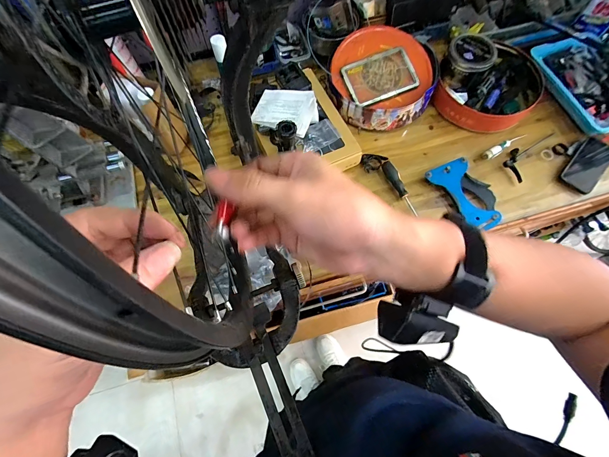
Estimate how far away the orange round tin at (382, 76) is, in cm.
78.5
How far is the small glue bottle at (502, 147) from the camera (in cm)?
77.1
